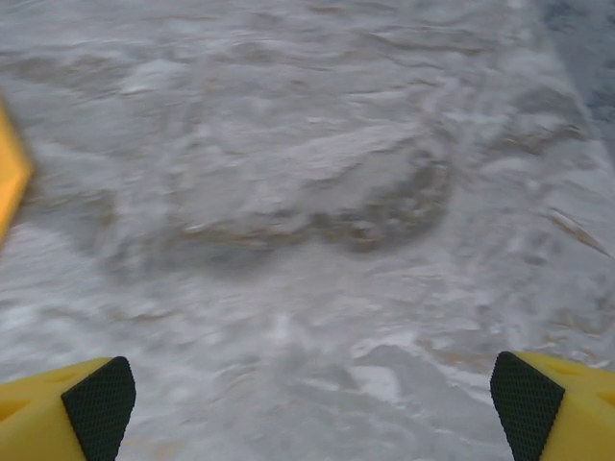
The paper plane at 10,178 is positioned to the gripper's left.
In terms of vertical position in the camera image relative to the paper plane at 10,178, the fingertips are further down.
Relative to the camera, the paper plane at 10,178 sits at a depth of 0.26 meters.
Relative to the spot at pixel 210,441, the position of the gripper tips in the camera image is higher.
